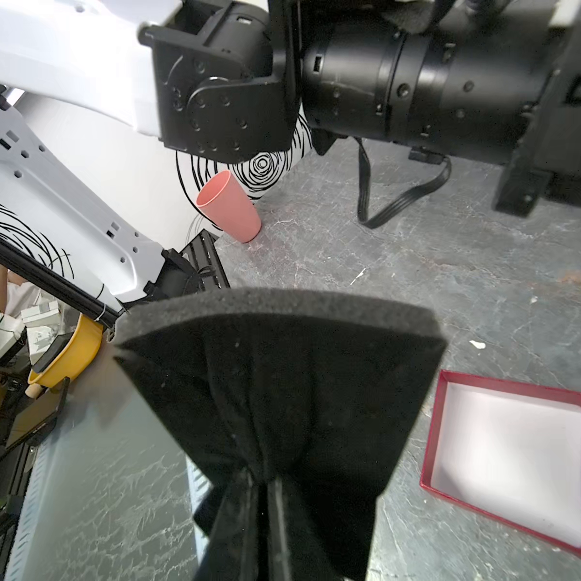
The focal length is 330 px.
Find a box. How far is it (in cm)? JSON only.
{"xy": [505, 463], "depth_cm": 22.2}
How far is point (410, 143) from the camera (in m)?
0.164
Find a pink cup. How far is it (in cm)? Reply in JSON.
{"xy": [224, 202], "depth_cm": 52.2}
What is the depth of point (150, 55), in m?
0.161
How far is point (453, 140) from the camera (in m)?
0.149
